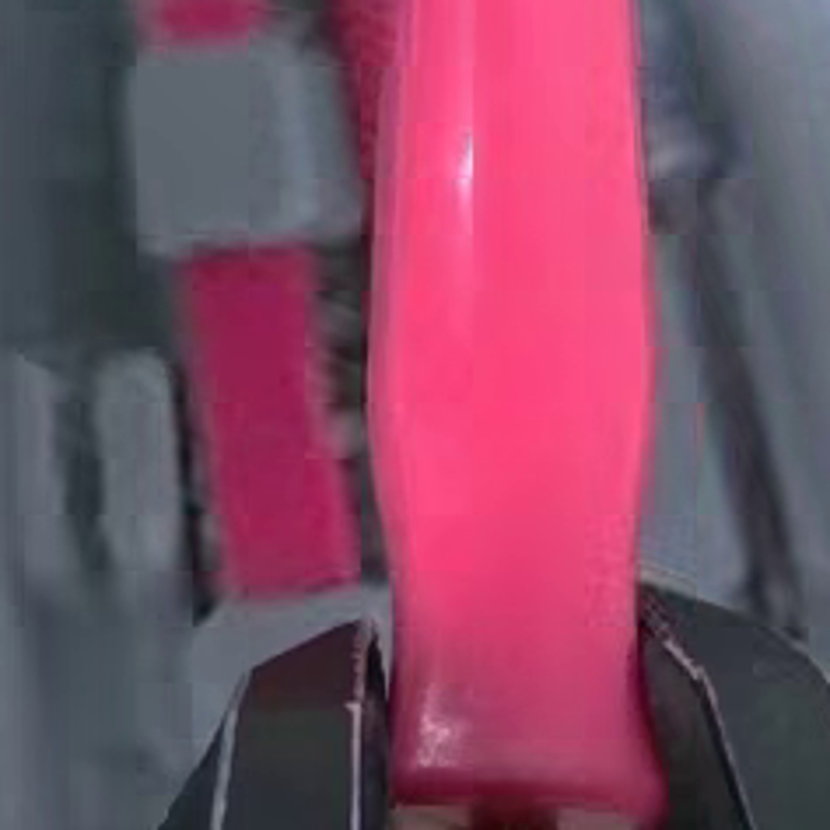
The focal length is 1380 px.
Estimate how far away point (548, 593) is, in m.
0.087
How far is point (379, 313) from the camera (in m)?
0.099
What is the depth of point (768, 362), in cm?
16.5
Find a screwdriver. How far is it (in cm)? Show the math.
Location: (513, 316)
Edge pixels: (395, 620), (636, 615)
Apparent span = √((636 - 395)² + (620 - 615)²) = 241 px
True span ≈ 1.6 cm
Depth = focal length × true span / apparent span = 1380 × 1.6 / 241 = 9.2 cm
